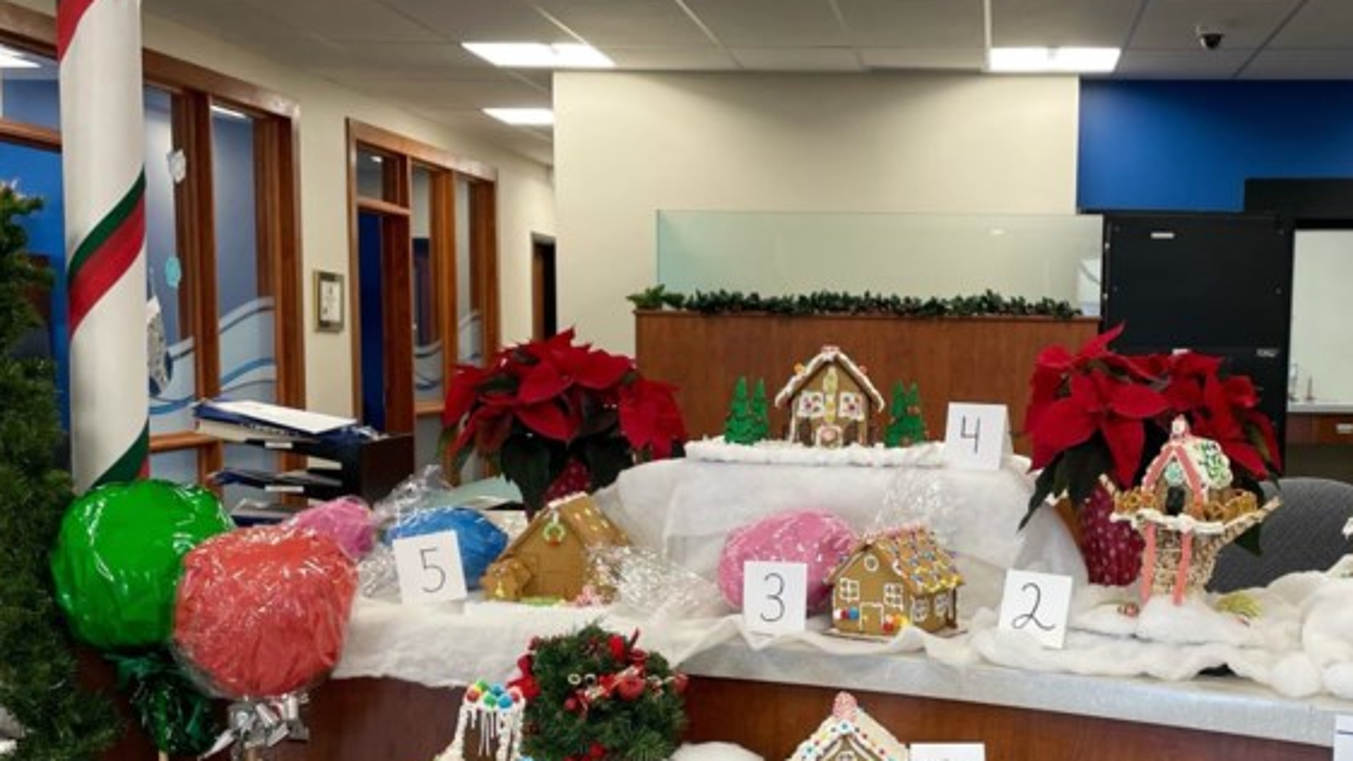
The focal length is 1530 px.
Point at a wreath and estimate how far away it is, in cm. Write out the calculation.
Position in the image: (600, 701)
Edge pixels: (516, 685), (687, 714)
Span in pixels = √((687 − 516)² + (714 − 685)²) = 173 px
Physical span ≈ 19.9 cm
Depth = focal length × physical span ÷ span in pixels = 1530 × 19.9 ÷ 173 = 176.0 cm
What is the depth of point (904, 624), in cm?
190.2
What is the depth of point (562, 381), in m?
2.223
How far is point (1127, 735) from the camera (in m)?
1.762
